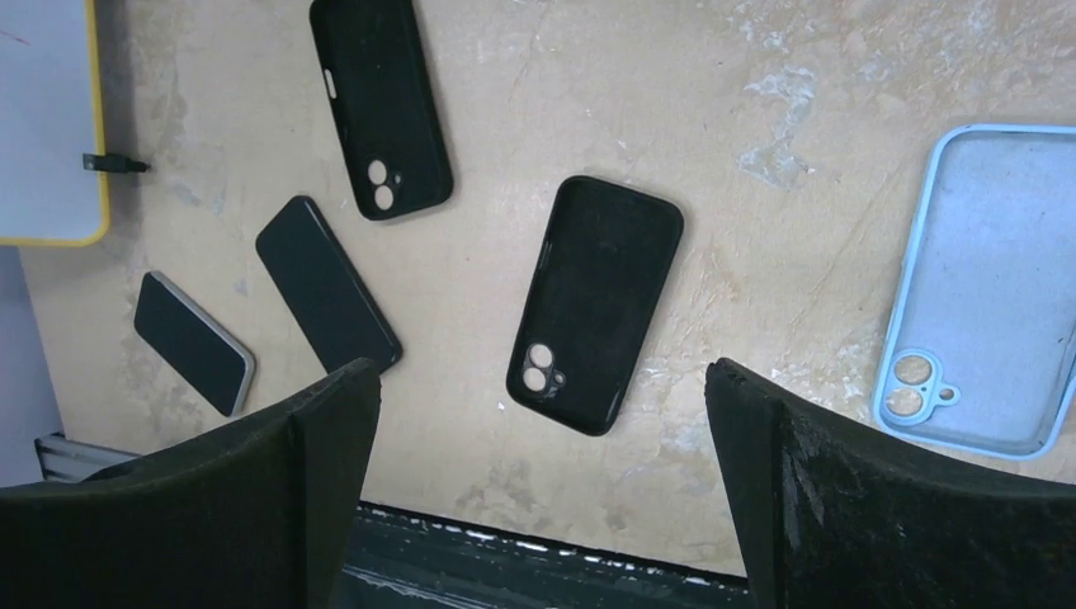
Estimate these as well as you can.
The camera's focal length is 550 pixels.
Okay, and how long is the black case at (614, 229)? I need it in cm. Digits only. 15.3
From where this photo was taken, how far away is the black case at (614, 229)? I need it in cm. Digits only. 31.9
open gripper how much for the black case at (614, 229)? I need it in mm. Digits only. 77
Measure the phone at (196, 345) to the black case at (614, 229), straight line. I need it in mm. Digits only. 397
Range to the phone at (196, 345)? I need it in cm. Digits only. 48.6
